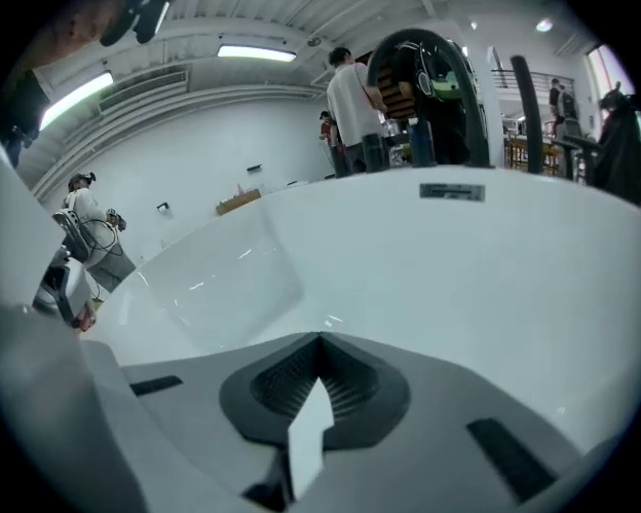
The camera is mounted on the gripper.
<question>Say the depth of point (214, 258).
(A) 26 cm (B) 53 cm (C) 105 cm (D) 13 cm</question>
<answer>B</answer>
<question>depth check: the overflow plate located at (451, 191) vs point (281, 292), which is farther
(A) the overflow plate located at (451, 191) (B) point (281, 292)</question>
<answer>B</answer>
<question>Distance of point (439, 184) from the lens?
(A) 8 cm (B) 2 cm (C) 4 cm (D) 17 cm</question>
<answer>D</answer>
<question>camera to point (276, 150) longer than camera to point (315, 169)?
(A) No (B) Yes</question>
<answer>A</answer>
